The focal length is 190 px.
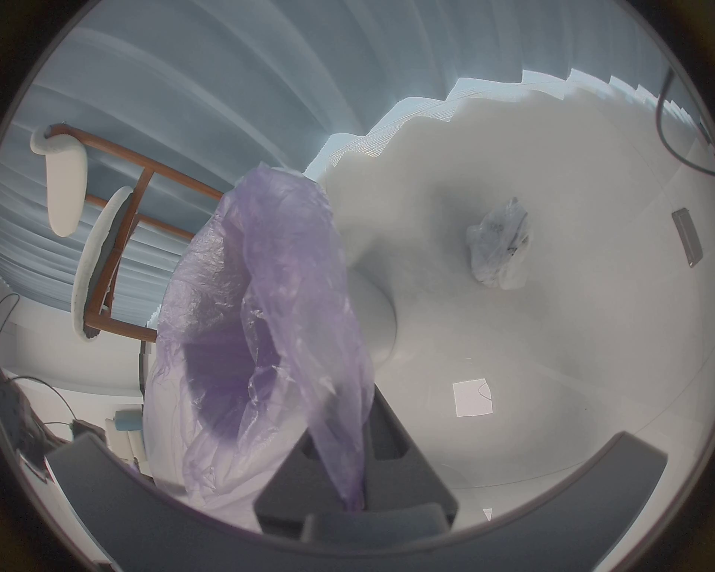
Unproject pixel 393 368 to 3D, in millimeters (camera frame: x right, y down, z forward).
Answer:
(60, 139, 313)

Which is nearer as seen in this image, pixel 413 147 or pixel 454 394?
pixel 454 394

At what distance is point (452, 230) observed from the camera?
31.4 centimetres

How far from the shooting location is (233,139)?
41.6cm

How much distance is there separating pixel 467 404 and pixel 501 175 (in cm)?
40.4

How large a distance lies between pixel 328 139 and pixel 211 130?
1.130ft

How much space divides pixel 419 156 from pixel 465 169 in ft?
0.380

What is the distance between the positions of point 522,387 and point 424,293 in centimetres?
21.5

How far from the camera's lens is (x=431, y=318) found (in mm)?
301

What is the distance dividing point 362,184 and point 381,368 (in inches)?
16.33

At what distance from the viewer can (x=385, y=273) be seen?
1.184 feet

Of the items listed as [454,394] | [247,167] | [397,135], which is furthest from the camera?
[247,167]

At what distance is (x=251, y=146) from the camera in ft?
1.516

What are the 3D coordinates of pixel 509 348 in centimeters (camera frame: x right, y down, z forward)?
(22.3, 9.1, 23.2)

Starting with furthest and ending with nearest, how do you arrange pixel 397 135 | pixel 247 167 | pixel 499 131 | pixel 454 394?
1. pixel 247 167
2. pixel 397 135
3. pixel 499 131
4. pixel 454 394

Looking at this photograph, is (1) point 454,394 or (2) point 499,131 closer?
(1) point 454,394

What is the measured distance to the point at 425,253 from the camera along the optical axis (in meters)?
0.330

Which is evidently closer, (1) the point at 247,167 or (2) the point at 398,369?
(2) the point at 398,369

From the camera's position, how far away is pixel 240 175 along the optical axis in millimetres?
501

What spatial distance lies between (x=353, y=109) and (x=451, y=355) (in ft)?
1.822

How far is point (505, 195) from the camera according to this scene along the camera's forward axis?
0.274 metres

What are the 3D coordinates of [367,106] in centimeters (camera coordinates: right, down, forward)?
(2.5, -44.6, 37.6)

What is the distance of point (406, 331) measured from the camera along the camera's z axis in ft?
1.038
